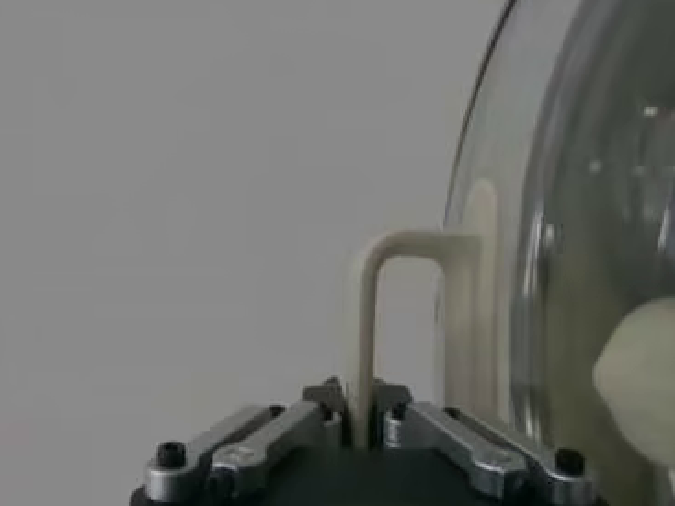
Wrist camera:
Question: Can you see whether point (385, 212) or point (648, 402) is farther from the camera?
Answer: point (385, 212)

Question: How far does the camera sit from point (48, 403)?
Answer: approximately 0.469 m

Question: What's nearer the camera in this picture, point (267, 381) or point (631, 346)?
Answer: point (631, 346)

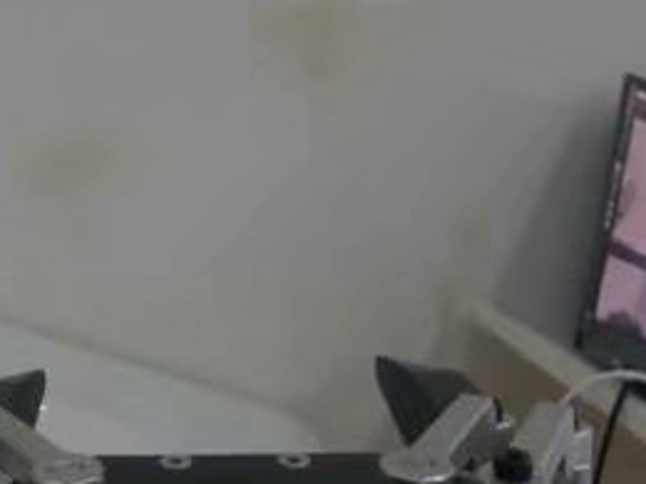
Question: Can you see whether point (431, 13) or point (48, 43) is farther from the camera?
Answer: point (431, 13)

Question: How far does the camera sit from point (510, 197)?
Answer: approximately 0.804 m

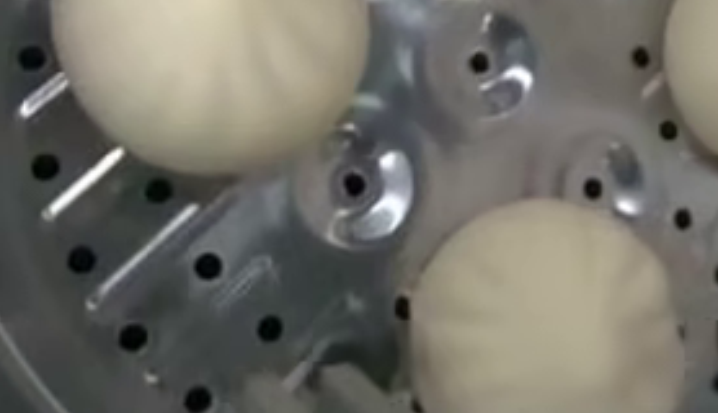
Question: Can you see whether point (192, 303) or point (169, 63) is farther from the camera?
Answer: point (192, 303)

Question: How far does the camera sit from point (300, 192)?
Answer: approximately 0.240 m

